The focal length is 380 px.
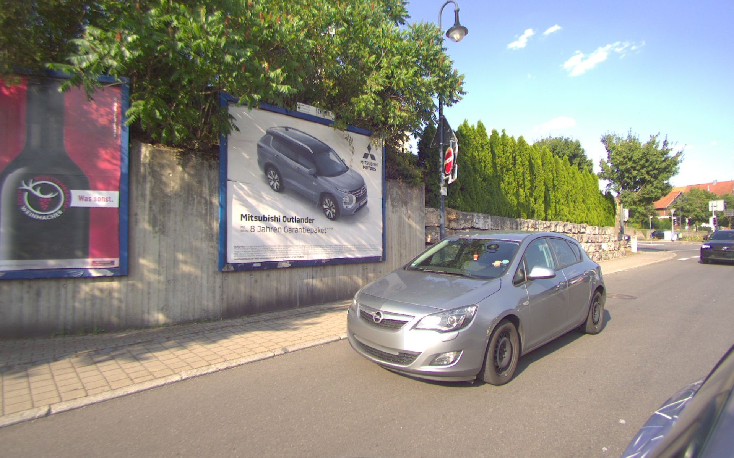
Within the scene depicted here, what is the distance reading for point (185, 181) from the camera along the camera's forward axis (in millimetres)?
5828

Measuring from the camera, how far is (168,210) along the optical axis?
18.7 feet

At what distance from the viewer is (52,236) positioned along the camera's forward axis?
5182 millimetres

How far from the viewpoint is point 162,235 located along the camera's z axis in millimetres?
5651

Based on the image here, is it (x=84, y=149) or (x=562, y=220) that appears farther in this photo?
(x=562, y=220)

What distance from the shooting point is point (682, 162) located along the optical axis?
23025mm

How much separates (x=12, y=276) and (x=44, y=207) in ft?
3.07

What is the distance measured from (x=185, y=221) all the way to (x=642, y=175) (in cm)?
2686

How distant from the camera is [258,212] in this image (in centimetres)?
643

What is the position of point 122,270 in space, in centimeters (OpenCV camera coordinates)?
(-339, 62, 537)

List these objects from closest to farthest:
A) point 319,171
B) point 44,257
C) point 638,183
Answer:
point 44,257
point 319,171
point 638,183

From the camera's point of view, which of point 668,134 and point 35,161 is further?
point 668,134

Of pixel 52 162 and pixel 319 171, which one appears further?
pixel 319 171

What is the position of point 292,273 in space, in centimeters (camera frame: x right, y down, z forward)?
(-126, 86, 689)

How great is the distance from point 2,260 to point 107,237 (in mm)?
1236

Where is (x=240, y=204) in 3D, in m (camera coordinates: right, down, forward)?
(-1.99, -0.32, 6.21)

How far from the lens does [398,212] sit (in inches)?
351

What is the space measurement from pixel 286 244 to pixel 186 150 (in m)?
2.19

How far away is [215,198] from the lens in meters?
6.01

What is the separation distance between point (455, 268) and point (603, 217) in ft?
71.7

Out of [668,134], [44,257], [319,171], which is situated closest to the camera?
[44,257]

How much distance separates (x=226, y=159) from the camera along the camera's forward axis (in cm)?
603

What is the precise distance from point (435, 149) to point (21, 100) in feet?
28.8
